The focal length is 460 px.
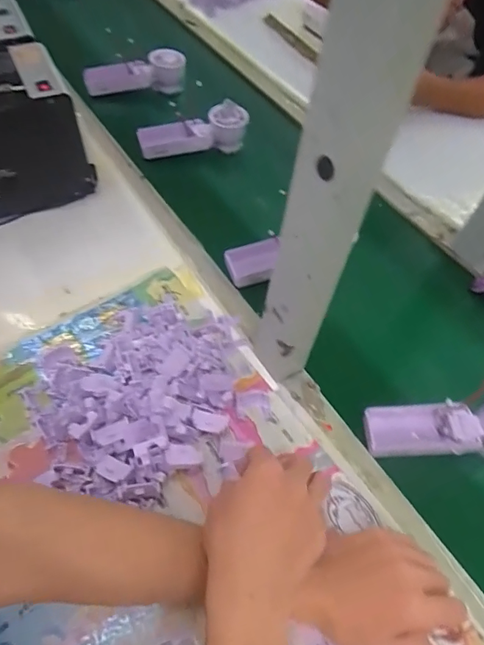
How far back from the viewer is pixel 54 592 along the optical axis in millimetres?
290

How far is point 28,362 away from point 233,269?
0.896 feet

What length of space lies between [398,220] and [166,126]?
0.39 m

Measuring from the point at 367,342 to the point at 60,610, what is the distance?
55.4cm

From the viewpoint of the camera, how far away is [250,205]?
0.82 m

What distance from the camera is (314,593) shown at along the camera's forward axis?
0.35 m

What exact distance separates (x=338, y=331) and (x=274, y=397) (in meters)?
0.30

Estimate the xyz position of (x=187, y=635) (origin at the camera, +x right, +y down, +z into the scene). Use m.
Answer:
(-0.043, 0.248, 0.362)

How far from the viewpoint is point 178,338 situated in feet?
1.53

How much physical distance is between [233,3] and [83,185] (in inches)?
29.62

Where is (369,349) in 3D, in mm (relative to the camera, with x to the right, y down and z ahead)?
(208, 43, 749)

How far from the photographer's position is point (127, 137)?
0.94m

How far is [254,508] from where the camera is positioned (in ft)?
1.03

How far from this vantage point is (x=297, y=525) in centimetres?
30.8

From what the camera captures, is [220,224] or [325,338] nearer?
[325,338]

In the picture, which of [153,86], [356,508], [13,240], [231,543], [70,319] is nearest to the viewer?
[231,543]

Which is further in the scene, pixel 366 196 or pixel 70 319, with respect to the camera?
pixel 70 319

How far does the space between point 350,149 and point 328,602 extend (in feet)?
1.06

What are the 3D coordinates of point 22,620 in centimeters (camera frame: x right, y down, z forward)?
(-17.3, 23.5, 36.0)

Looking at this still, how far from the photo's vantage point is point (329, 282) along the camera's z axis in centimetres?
38.4

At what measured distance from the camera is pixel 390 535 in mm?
374

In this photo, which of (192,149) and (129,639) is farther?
(192,149)

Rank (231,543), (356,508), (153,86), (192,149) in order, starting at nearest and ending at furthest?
(231,543) → (356,508) → (192,149) → (153,86)
